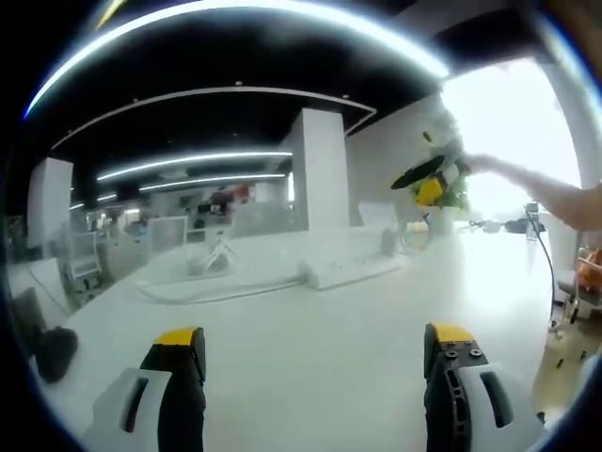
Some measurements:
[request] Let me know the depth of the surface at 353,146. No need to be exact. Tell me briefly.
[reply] Roughly 3.1 m from the viewpoint.
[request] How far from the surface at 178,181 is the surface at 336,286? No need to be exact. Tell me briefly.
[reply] My estimate is 4.7 m.
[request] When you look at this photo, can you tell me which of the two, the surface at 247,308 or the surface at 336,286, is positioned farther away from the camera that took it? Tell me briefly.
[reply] The more distant is the surface at 336,286.
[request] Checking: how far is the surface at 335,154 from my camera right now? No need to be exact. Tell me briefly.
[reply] Depth: 3.2 m.
